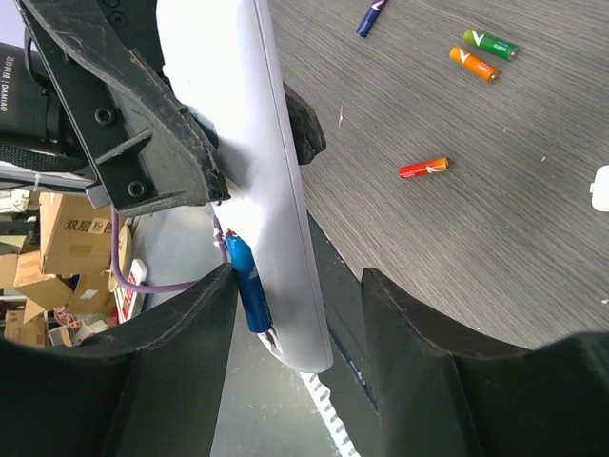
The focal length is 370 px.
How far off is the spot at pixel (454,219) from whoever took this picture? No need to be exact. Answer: 29 centimetres
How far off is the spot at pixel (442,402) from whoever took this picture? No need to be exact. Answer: 6 centimetres
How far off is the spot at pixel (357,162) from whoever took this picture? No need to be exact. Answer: 36 centimetres
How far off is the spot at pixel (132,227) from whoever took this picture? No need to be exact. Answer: 82 centimetres
